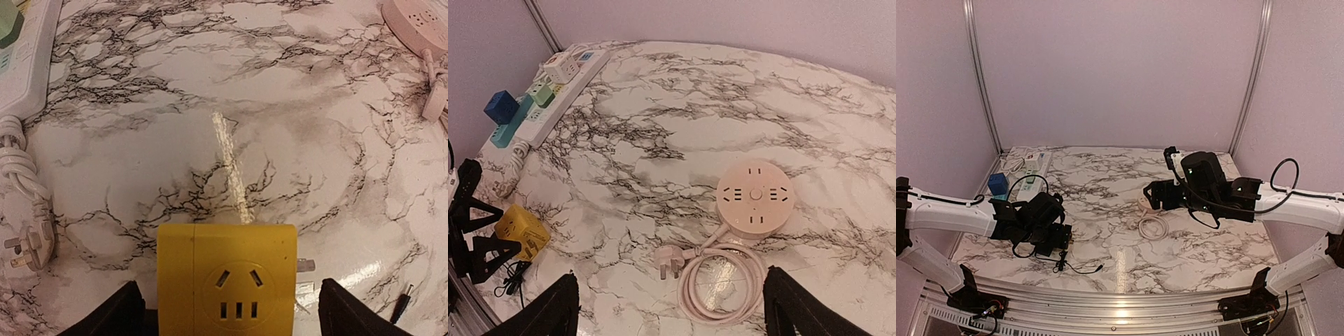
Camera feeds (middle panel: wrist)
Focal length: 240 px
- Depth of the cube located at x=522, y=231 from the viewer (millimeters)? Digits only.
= 293
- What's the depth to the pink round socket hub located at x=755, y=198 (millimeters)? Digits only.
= 280
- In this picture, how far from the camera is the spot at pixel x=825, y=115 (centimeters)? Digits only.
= 35.2
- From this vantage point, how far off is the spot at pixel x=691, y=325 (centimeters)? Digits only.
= 24.3
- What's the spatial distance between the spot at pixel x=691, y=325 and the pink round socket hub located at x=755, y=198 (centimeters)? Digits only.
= 17.3
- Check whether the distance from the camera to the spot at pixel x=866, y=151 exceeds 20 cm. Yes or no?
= yes
